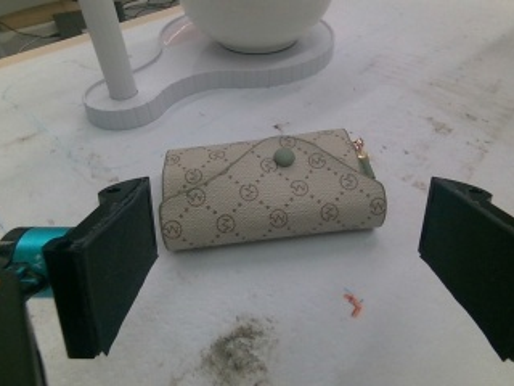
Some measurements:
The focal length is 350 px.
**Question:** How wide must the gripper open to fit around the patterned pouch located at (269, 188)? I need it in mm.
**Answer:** Roughly 51 mm

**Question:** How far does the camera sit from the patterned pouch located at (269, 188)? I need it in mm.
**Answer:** Roughly 163 mm

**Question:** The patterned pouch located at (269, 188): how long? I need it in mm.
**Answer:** Roughly 101 mm

